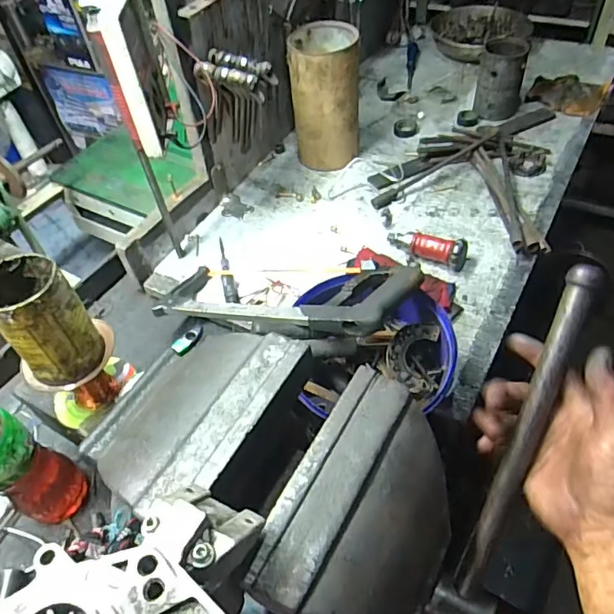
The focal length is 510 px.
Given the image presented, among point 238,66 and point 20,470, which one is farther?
point 238,66

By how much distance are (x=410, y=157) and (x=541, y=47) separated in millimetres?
632

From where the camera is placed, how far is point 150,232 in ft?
2.91

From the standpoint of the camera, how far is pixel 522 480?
428 millimetres

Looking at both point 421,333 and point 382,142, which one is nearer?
point 421,333

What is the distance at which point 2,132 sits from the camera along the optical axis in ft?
5.58

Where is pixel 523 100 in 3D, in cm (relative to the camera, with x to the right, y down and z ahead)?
(50.0, -47.4, 120.4)

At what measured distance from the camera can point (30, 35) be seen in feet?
5.94

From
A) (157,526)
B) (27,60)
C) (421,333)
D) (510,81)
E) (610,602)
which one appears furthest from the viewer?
(27,60)

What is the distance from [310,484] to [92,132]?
183.3 centimetres

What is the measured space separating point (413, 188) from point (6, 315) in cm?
78.2

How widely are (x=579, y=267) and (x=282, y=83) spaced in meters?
0.82

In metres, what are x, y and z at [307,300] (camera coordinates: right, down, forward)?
(0.000, -0.008, 0.719)

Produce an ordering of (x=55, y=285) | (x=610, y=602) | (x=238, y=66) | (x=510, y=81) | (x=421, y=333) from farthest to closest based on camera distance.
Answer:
1. (x=510, y=81)
2. (x=238, y=66)
3. (x=421, y=333)
4. (x=55, y=285)
5. (x=610, y=602)

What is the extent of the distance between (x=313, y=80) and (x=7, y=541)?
86.4 centimetres

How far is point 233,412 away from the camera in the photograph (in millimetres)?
431

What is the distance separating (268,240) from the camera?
95.5cm

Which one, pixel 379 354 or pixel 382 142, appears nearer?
pixel 379 354

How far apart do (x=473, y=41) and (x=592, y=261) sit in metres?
0.98

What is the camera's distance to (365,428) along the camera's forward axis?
0.41 meters

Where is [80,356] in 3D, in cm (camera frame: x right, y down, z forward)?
(-22.8, 5.1, 51.3)

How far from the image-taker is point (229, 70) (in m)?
0.83

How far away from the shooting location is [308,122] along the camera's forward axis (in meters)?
1.01
